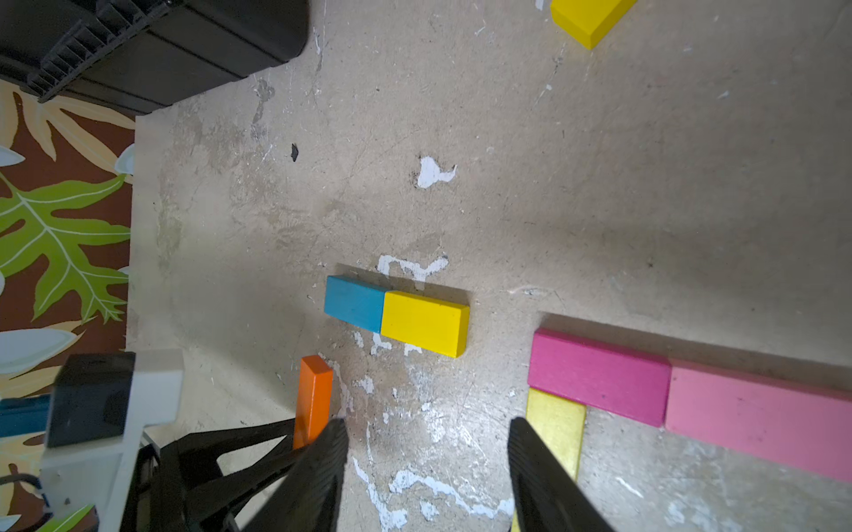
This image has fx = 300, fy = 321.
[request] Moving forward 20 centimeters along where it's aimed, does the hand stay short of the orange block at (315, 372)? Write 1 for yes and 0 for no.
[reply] 0
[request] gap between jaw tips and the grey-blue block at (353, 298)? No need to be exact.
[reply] 15 centimeters
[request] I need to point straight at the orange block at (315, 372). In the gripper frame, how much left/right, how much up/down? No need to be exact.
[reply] 8 centimeters to the left, 7 centimeters down
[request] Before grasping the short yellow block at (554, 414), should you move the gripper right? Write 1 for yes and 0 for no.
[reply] 1
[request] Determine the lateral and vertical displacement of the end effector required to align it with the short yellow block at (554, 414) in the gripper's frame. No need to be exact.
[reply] 7 centimeters to the right, 5 centimeters down
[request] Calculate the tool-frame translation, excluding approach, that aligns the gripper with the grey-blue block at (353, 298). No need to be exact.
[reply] 6 centimeters to the left, 4 centimeters down
